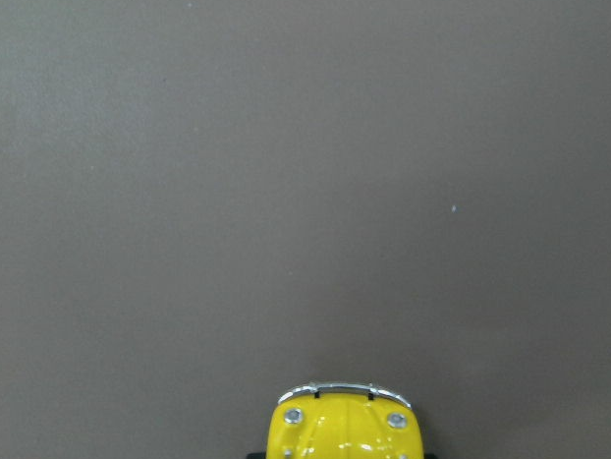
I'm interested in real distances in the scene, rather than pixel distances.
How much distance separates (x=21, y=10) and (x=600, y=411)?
0.284 m

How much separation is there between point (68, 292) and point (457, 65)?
0.583 ft

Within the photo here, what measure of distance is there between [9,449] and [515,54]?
0.814 ft

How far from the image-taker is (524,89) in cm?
17.9

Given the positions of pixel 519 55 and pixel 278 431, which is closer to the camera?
pixel 278 431

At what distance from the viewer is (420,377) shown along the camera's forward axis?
169 millimetres

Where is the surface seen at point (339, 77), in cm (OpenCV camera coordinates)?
(1.4, -6.1, 18.3)

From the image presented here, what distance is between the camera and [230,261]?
176mm

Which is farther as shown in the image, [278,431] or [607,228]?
[607,228]

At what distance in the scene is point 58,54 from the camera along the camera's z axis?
0.191 m

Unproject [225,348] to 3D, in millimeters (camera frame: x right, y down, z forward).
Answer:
(-30, 45, 171)

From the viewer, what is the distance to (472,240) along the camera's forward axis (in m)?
0.172

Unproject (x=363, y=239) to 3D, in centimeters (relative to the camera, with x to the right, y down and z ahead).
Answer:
(2.2, 0.4, 17.4)

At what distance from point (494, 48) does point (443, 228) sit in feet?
0.250

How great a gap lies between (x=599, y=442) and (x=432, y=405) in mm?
64

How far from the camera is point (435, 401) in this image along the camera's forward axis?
168 mm

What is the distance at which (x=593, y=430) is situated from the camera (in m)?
0.168

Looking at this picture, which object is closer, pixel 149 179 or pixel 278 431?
pixel 278 431

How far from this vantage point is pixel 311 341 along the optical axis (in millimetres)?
170

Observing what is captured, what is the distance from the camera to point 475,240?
172mm

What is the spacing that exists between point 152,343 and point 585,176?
0.178m
